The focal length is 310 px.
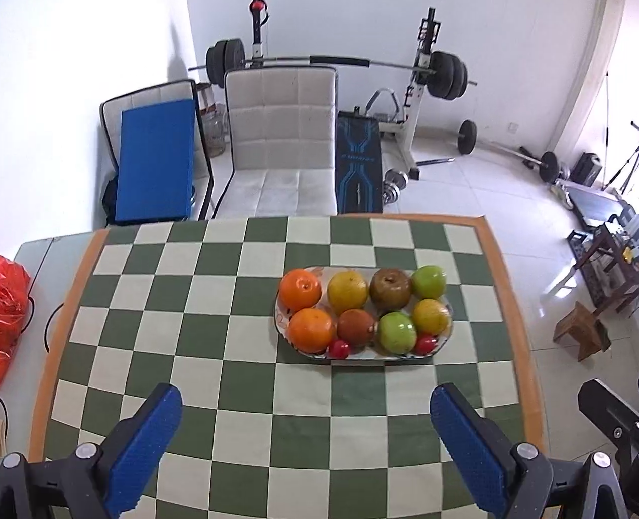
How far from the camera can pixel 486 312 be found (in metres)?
0.488

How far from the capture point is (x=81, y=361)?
391 mm

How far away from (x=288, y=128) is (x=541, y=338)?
153.3cm

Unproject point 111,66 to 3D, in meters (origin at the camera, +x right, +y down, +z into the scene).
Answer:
(-0.833, -0.844, 0.870)

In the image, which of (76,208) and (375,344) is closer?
(375,344)

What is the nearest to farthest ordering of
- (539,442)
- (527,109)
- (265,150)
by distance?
(539,442) → (265,150) → (527,109)

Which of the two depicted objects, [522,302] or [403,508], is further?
[522,302]

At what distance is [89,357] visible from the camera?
0.398m

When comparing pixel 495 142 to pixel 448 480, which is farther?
pixel 495 142

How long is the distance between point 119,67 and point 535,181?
2961mm

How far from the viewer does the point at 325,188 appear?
3.676ft

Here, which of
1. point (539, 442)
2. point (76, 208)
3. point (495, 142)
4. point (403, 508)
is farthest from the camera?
point (495, 142)

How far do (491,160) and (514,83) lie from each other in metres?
0.732

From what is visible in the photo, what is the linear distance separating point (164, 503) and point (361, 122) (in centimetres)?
210.9

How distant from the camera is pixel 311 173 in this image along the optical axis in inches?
46.17

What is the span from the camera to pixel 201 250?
54.2 cm

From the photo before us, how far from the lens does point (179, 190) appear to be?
37.91 inches

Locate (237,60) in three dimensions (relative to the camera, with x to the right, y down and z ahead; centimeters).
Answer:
(-44.6, -116.1, 145.8)

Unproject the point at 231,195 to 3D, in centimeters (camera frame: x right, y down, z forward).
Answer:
(-32.0, -24.2, 108.9)

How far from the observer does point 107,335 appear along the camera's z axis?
1.397 feet

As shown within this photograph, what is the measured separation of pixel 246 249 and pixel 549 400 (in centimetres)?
147.8

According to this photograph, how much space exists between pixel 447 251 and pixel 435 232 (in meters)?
0.050

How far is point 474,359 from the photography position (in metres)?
0.434
